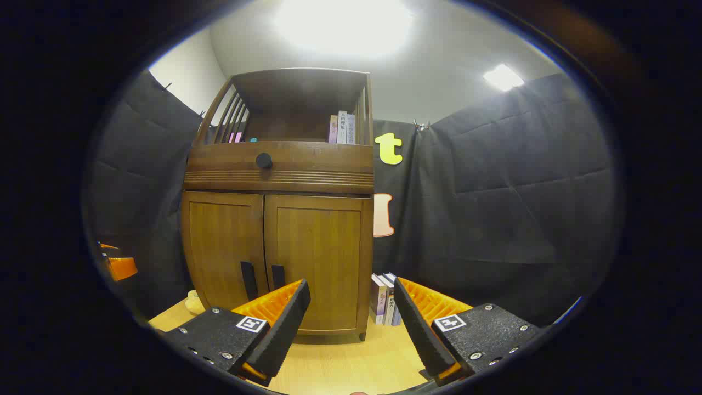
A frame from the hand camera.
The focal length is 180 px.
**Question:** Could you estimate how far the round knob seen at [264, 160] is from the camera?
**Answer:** Around 373 mm.

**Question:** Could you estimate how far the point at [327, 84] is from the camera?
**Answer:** Around 595 mm.

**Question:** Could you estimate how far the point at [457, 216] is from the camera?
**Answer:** Around 782 mm.

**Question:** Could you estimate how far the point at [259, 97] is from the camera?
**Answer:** Around 637 mm.

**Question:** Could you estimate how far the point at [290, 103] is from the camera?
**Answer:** Around 730 mm.

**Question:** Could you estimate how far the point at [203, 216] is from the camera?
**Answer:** Around 358 mm.

